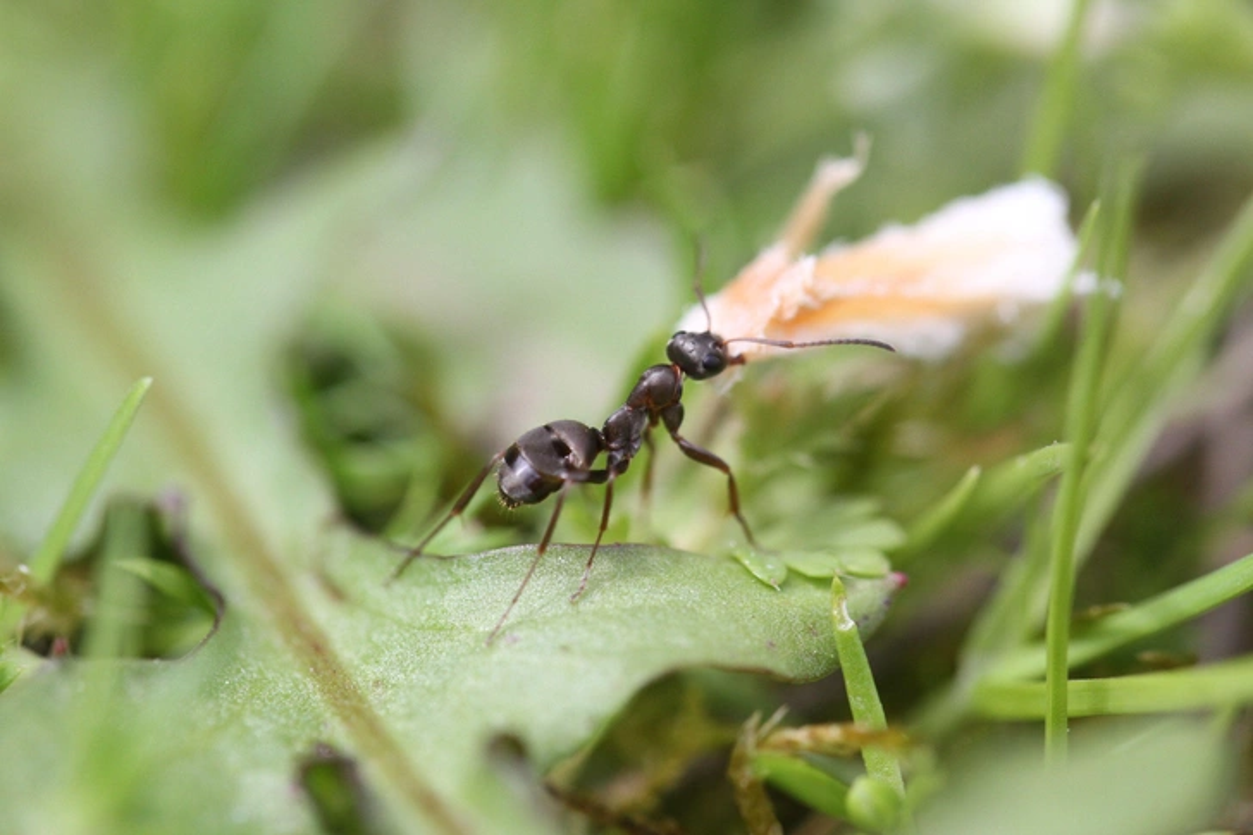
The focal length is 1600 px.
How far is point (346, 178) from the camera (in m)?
0.055
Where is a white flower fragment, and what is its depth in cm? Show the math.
Pixel: (899, 271)
Edges: (685, 315), (1074, 240)
Apparent size = √((1074 - 685)² + (315 - 240)²) = 396 px
Actual size ≈ 1.0 cm
Depth = focal length × actual size / apparent size = 1600 × 1.0 / 396 = 4.0 cm
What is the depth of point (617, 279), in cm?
5.3
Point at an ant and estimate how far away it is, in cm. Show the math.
Pixel: (615, 439)
Edges: (388, 581), (876, 340)
Apparent size = √((876 - 388)² + (581 - 340)²) = 544 px
Actual size ≈ 1.4 cm
Depth = focal length × actual size / apparent size = 1600 × 1.4 / 544 = 4.1 cm
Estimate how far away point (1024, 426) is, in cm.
4.6
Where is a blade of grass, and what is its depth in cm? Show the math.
Pixel: (1076, 460)
Edges: (1045, 754), (1128, 166)
Apparent size = √((1128 - 1045)² + (754 - 166)²) = 594 px
Actual size ≈ 1.3 cm
Depth = focal length × actual size / apparent size = 1600 × 1.3 / 594 = 3.5 cm
